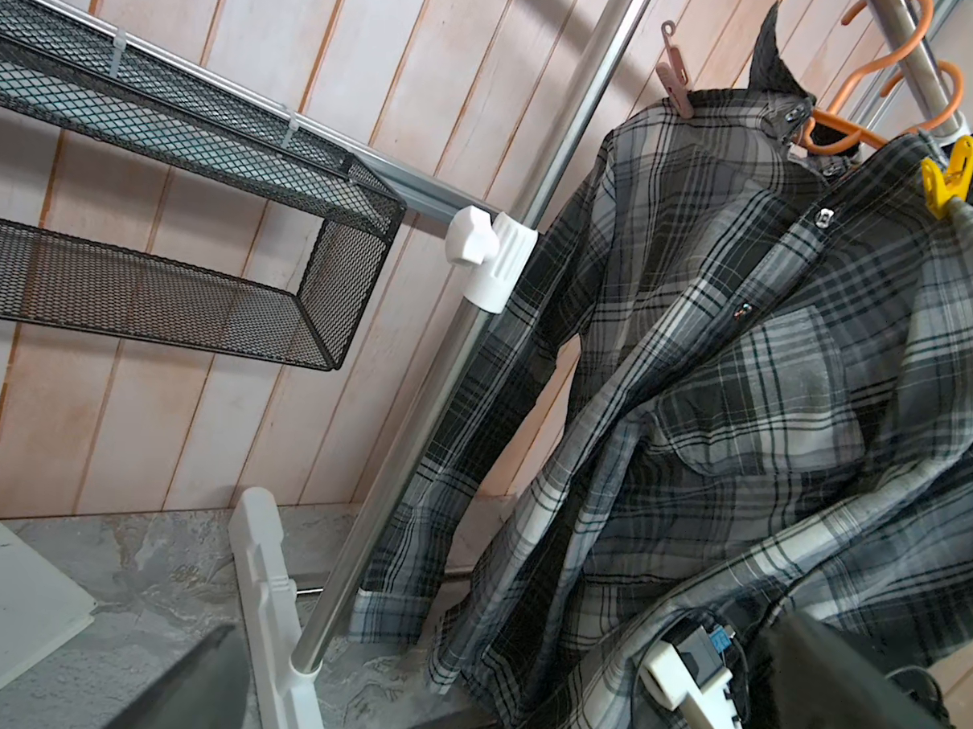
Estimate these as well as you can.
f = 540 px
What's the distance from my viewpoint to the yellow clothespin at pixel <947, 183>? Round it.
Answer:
about 13 inches
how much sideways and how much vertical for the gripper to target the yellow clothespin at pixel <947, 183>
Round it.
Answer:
11 inches right, 1 inch up
